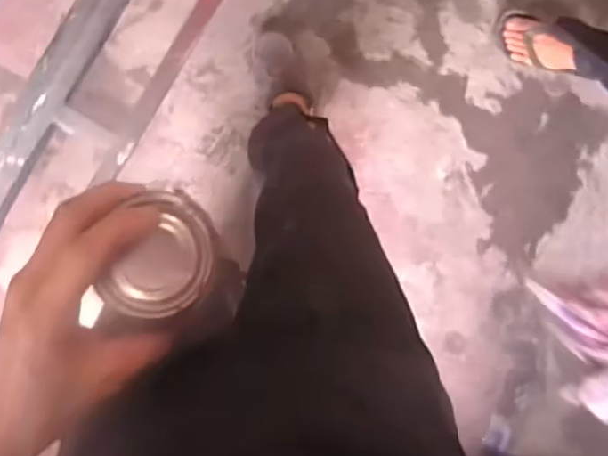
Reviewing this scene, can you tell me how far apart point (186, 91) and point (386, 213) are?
1.670 feet

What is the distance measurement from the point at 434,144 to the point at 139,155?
646 millimetres

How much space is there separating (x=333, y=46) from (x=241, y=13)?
0.211m

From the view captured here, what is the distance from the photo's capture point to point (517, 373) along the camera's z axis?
1.465 m

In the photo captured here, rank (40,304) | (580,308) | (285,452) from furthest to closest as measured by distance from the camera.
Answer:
(580,308), (285,452), (40,304)

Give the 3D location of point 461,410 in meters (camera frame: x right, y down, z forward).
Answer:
(0.351, 0.399, 1.467)

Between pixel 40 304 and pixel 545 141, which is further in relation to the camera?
pixel 545 141

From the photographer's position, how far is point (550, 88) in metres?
1.341

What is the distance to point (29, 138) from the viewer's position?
730mm

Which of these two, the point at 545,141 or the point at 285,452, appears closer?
the point at 285,452

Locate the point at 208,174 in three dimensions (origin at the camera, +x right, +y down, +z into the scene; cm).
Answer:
(-20.3, -11.9, 123.9)

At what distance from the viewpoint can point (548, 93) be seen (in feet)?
4.408

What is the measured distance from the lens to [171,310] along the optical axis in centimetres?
34.0

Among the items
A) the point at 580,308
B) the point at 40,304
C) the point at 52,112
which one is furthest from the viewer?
the point at 52,112

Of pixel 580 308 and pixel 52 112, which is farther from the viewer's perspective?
pixel 52 112

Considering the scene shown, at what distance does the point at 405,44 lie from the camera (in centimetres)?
127.0

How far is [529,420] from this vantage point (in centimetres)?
149.2

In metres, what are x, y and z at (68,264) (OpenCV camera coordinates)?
(-0.127, 0.018, 0.315)

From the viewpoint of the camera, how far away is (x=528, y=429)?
1492mm

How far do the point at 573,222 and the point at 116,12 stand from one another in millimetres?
1132

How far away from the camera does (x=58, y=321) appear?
0.319 meters

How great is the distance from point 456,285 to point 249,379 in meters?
1.042

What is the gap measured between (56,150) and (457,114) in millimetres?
873
